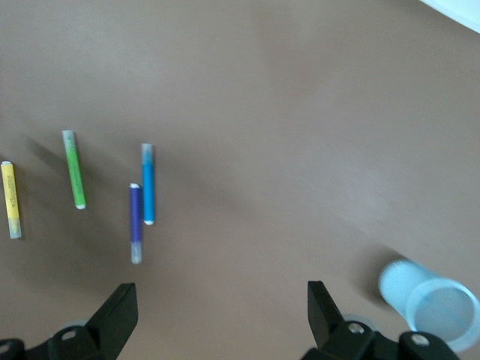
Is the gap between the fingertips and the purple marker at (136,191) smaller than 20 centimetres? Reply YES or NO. NO
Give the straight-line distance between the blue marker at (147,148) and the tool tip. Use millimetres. The blue marker at (147,148) is 360 millimetres away.
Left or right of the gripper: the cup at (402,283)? From what I can see, right.
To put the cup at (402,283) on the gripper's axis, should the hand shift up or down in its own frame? You'd move down.
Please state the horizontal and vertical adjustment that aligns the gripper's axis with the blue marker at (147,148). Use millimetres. Shift 140 millimetres left and 77 millimetres up.
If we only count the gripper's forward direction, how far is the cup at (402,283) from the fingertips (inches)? 9.1 inches forward.
